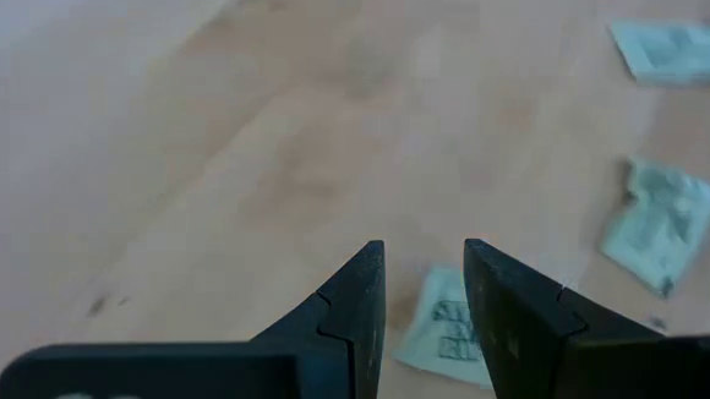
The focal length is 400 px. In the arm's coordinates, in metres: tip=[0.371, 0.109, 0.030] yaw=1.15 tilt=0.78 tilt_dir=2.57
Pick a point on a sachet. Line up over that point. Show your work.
Sachet: pixel (446, 338)
Where the gripper would land: (399, 276)
Gap right in the picture ≈ 0.016 m
Gap up in the picture ≈ -0.020 m
Picture right, in the arm's axes = (cos(yaw), sin(yaw)) = (cos(1.15), sin(1.15)) = (0.408, 0.913)
Picture up, in the arm's axes = (-sin(yaw), cos(yaw)) = (-0.913, 0.408)
Move = gap right * picture right + gap up * picture up = 0.016 * (0.408, 0.913) + (-0.020) * (-0.913, 0.408) = (0.025, 0.006) m
New position = tip + move = (0.371, 0.109) + (0.025, 0.006) = (0.396, 0.115) m
Distance to move = sqrt(0.025^2 + 0.006^2) = 0.026 m
Lined up before the move (within 0.02 m)? 0.026 >= 0.02, so no
